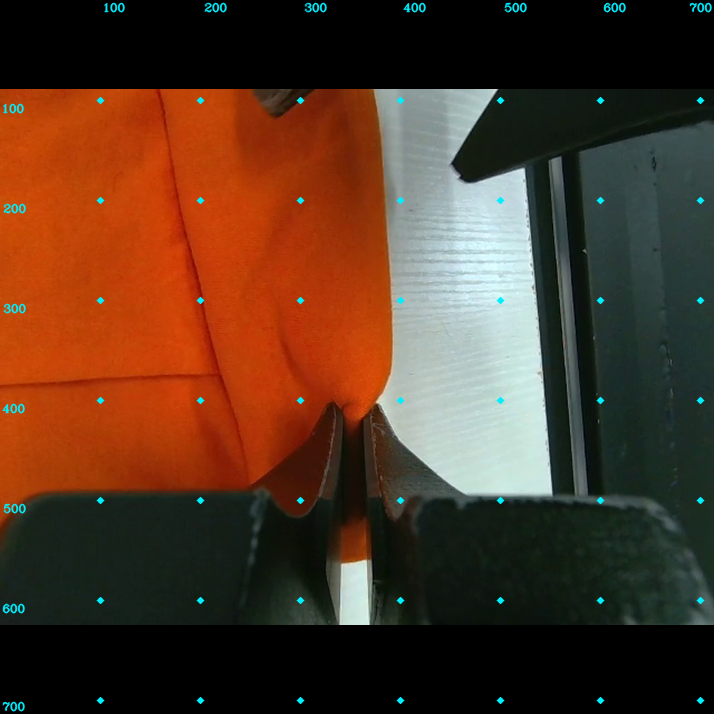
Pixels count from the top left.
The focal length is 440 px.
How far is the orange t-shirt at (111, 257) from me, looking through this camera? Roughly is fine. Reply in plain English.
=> Maybe 145 millimeters.
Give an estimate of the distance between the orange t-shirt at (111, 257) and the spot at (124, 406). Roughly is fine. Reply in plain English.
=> About 49 millimeters, straight-line.
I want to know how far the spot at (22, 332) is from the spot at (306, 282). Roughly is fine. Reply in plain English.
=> 88 millimeters or so.
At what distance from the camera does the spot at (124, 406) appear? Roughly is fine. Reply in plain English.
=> 148 millimeters from the camera.
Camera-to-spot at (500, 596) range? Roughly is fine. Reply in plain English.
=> I'd say 32 millimeters.
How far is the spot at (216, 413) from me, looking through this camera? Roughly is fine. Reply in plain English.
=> It's 158 millimeters away.
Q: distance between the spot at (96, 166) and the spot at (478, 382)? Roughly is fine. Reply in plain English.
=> They're about 176 millimeters apart.
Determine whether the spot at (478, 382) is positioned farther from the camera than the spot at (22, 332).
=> yes
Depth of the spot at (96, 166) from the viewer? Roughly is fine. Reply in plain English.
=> Depth: 143 millimeters.
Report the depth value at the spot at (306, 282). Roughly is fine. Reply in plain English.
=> Roughly 145 millimeters.
